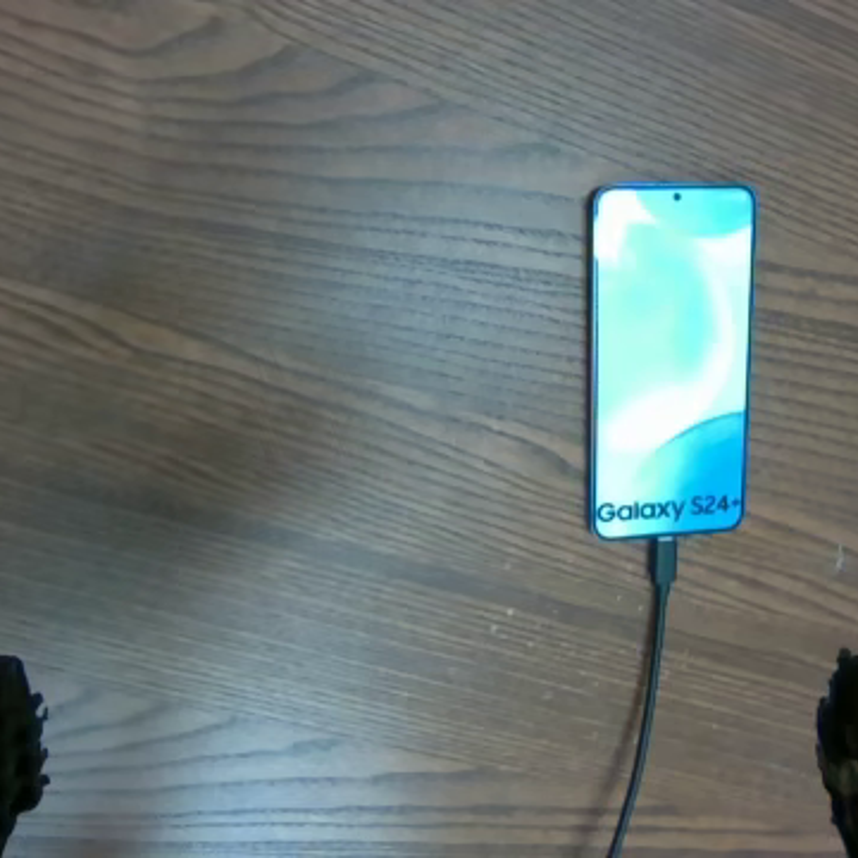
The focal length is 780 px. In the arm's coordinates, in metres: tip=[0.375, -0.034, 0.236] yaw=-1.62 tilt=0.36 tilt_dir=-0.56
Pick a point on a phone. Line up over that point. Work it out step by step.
Phone: at (675, 229)
Spot straight below the gripper: (305, 426)
Error right in the image: about 0.159 m
Error up in the image: about 0.085 m
Image right, in the arm's axes = (cos(yaw), sin(yaw)) = (cos(-1.62), sin(-1.62)) = (-0.049, -0.999)
Image up, in the arm's axes = (-sin(yaw), cos(yaw)) = (0.999, -0.049)
Move = error right * image right + error up * image up = 0.159 * (-0.049, -0.999) + 0.085 * (0.999, -0.049) = (0.077, -0.163) m
Goal = tip + move = (0.375, -0.034) + (0.077, -0.163) = (0.452, -0.197) m
Length of the move = sqrt(0.077^2 + (-0.163)^2) = 0.180 m
Lined up before moving (within 0.02 m)? 0.180 >= 0.02, so no
